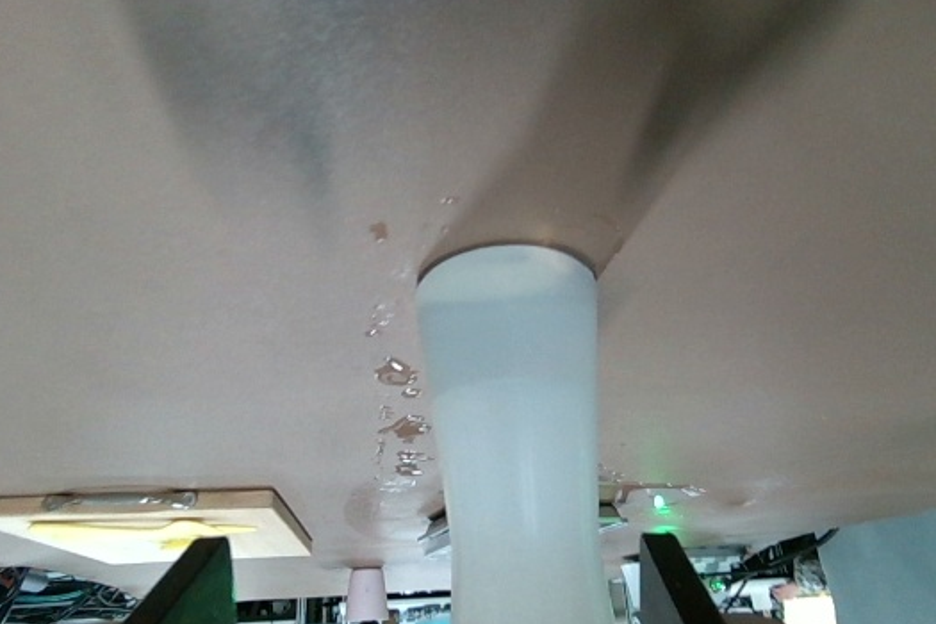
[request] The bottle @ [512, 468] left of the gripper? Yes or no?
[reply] No.
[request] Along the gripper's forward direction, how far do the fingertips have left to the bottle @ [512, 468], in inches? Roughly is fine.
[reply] Approximately 2 inches.
